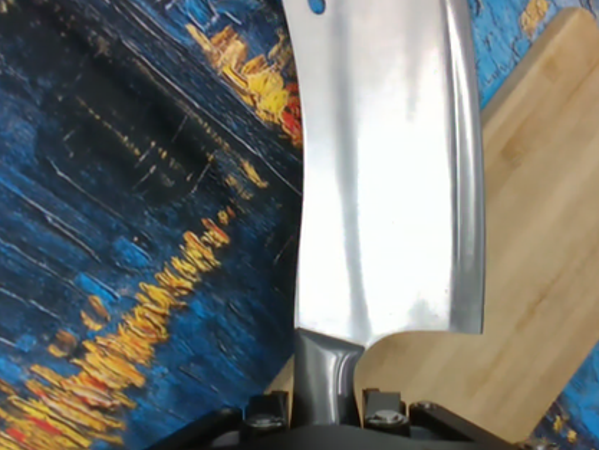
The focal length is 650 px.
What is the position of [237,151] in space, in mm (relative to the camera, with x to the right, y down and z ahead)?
(-29, -35, 308)

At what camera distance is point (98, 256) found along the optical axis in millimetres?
293

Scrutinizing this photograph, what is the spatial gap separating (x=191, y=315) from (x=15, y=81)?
135 mm

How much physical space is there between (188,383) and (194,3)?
185 mm

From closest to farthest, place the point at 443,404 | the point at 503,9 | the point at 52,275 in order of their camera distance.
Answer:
the point at 52,275 < the point at 503,9 < the point at 443,404

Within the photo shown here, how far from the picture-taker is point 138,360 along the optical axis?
0.318m

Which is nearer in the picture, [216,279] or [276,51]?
[276,51]

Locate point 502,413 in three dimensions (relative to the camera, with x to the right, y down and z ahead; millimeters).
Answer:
(147, 137, 465)

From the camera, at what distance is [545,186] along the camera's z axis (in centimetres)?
40.5

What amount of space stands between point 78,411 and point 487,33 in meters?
0.289

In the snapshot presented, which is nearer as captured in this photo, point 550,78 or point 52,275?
point 52,275

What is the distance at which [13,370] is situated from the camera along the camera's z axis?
0.292 m

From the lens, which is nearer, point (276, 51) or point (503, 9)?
point (276, 51)

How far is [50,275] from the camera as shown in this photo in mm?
287

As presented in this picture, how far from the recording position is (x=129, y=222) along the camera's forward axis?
0.966ft

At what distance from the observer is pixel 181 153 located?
29.5 cm

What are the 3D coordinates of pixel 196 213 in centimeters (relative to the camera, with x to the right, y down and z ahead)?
(-4.8, -0.5, 30.8)

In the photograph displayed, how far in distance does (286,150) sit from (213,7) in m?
0.075

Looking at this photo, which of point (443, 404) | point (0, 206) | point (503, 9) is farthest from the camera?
point (443, 404)

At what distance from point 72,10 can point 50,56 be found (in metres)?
0.019

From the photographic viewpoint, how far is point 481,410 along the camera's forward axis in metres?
0.451

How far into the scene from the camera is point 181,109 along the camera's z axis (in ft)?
0.947

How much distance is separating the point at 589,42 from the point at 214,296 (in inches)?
10.58
